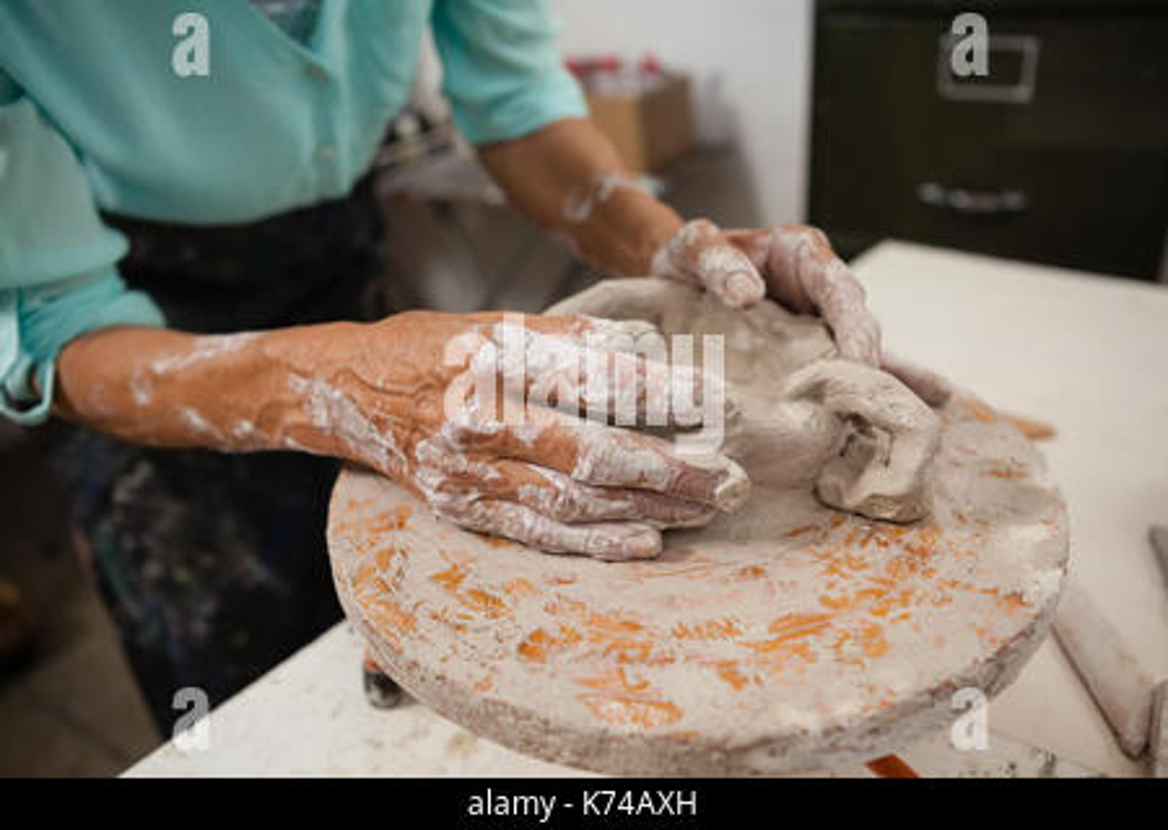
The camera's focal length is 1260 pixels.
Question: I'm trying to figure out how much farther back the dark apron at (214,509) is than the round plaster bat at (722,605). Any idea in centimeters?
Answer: Approximately 29.7 cm.

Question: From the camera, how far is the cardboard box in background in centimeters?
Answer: 144.6 cm or so.

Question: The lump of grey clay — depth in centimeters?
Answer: 61.5 cm, roughly.

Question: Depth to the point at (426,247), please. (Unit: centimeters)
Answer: Approximately 187.8 cm.

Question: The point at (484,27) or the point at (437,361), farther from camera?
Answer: Probably the point at (484,27).

